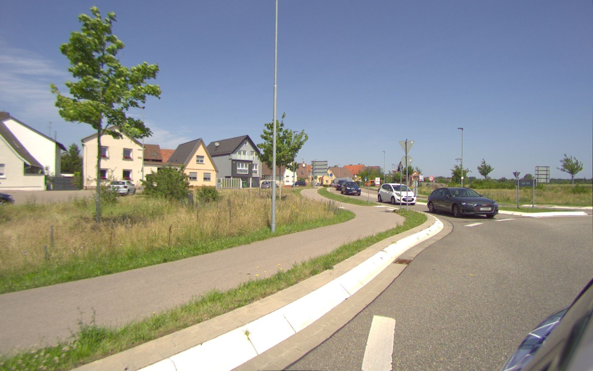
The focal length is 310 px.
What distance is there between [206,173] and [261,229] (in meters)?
44.0

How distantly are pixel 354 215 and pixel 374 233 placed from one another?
19.4 feet

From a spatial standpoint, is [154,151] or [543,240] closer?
[543,240]

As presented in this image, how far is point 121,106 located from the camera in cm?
817

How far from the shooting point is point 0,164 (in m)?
30.4

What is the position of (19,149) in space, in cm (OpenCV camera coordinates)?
(-3234, -372, 3638)

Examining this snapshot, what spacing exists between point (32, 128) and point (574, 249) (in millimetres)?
54064

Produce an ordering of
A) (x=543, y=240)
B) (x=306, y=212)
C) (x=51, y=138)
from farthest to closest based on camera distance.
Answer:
1. (x=51, y=138)
2. (x=306, y=212)
3. (x=543, y=240)

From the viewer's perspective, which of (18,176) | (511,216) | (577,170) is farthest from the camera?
(577,170)

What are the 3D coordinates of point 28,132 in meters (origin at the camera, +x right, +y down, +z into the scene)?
(-35.14, -6.40, 40.86)

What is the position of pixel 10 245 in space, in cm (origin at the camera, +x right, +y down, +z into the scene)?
(-516, 112, 562)

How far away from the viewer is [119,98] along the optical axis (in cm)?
759

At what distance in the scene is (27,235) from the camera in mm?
6451

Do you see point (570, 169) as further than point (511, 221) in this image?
Yes

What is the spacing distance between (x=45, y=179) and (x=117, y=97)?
39.3 metres

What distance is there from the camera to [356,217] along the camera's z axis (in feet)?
48.1

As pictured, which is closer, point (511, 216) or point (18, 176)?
point (511, 216)

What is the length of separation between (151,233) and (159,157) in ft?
175

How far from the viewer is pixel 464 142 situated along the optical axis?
3717cm

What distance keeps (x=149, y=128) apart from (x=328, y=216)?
26.5ft

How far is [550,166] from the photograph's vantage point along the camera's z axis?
60.4 metres

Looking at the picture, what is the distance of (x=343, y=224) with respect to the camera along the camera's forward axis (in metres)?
11.9

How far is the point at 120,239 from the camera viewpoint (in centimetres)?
697
